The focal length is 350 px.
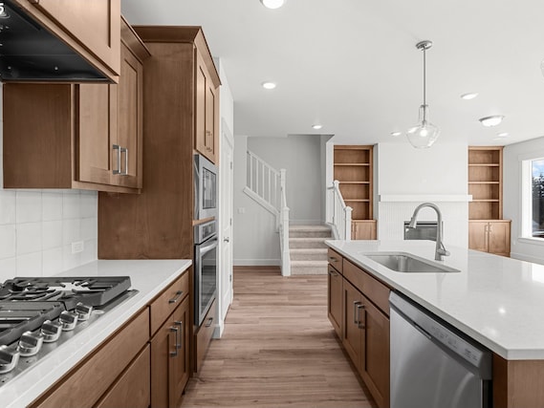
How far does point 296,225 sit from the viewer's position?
7.69 meters

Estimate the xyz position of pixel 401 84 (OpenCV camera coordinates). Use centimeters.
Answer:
(143, -132, 391)

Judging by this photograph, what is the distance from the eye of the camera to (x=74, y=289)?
1334mm

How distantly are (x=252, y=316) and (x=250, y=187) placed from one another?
11.9 feet

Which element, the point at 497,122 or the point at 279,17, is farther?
the point at 497,122

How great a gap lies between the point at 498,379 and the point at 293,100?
13.2 feet

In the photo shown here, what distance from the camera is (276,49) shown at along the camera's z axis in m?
2.99

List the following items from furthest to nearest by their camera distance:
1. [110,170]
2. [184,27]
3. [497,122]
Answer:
[497,122], [184,27], [110,170]

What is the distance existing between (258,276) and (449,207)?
4638mm

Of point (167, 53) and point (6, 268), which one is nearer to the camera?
point (6, 268)

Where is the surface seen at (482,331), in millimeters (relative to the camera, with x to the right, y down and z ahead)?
(611, 370, 1031)

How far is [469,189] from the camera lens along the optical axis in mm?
8344

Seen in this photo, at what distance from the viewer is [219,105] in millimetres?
3318

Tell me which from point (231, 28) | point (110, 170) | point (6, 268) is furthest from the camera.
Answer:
point (231, 28)

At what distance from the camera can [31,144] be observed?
1.46 metres

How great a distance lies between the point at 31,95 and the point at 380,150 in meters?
7.12

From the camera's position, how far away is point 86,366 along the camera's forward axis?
933 millimetres

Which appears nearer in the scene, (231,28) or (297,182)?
(231,28)

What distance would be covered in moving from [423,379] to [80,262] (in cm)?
187

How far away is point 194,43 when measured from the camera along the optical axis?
2.23 metres

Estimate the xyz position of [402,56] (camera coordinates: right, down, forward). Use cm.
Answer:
(117, -131, 315)

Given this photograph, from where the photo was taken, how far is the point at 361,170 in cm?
822

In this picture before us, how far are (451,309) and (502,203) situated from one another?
828 cm
